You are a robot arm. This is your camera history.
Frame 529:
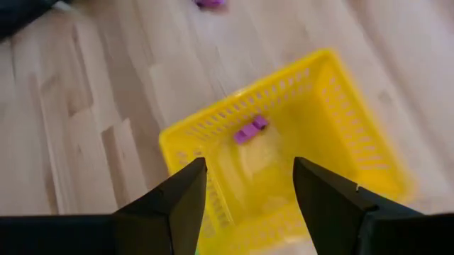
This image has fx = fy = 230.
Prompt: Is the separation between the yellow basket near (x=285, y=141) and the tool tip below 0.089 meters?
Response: No.

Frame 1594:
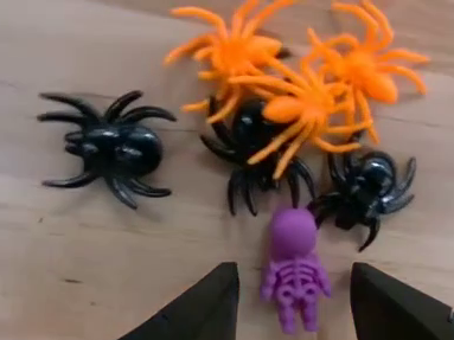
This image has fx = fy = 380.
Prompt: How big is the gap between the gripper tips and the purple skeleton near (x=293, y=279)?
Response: About 0.011 meters.

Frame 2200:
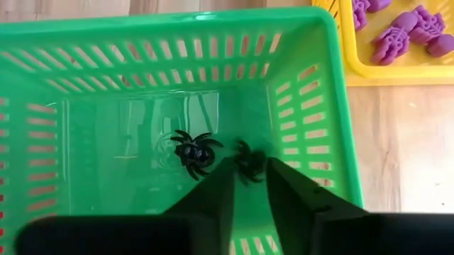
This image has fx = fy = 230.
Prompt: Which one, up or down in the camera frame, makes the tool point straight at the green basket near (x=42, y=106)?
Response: Up.

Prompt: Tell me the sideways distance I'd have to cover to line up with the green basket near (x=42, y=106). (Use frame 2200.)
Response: Left by 0.112 meters.

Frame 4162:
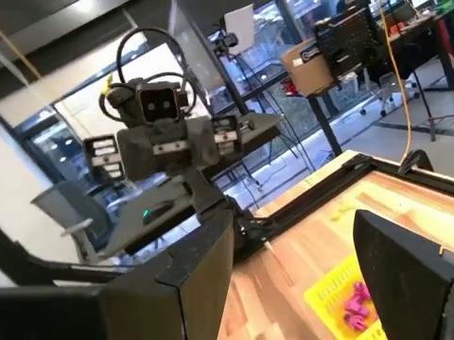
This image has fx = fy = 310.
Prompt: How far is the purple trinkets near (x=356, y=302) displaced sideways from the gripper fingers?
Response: Right by 0.107 meters.

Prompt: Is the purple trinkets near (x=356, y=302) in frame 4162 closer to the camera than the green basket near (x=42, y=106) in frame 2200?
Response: No.

